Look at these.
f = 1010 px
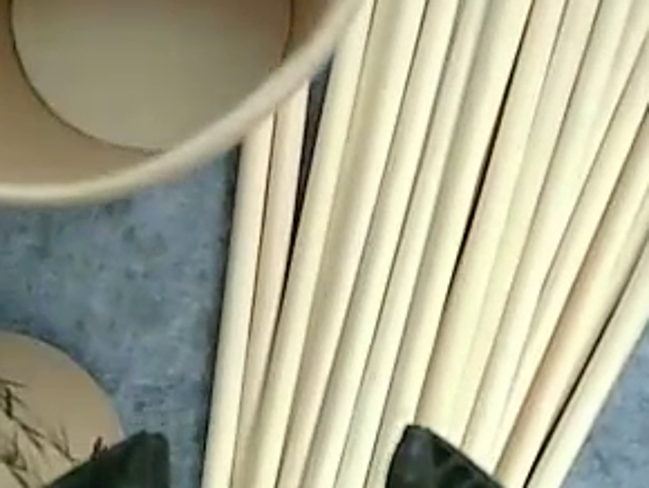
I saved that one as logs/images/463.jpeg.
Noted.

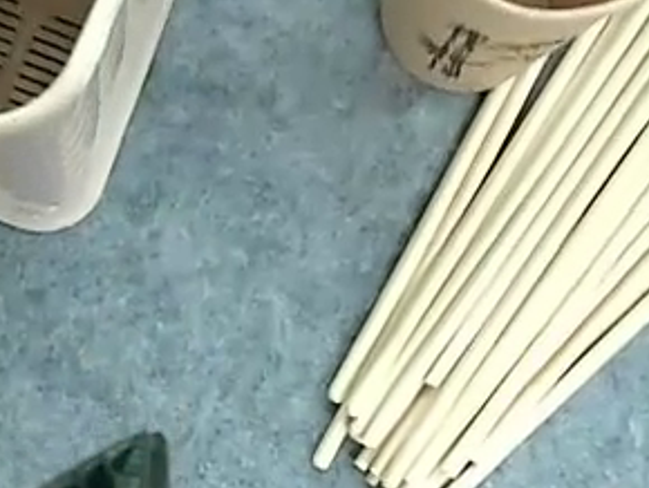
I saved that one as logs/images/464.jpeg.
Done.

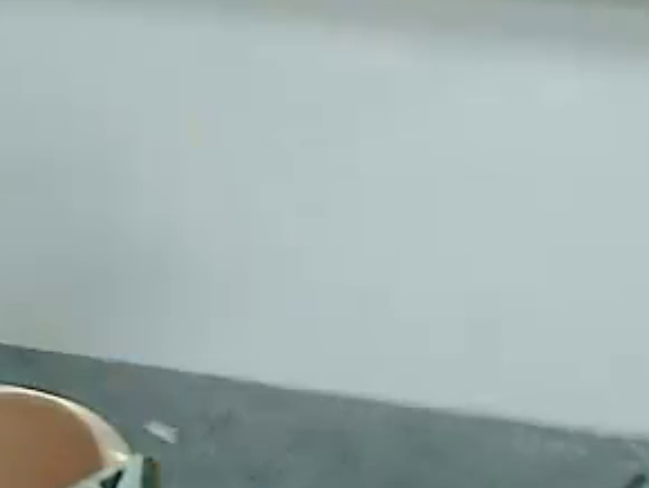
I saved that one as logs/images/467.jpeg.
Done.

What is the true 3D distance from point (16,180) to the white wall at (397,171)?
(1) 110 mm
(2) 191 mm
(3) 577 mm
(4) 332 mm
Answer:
(2) 191 mm
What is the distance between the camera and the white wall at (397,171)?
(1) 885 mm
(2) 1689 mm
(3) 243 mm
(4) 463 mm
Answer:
(4) 463 mm
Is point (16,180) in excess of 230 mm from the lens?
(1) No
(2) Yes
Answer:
(2) Yes
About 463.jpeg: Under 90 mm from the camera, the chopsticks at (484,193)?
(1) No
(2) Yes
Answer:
(1) No
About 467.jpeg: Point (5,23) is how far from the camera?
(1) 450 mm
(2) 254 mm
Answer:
(1) 450 mm
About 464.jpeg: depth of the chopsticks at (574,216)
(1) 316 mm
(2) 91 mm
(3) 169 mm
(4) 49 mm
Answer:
(1) 316 mm
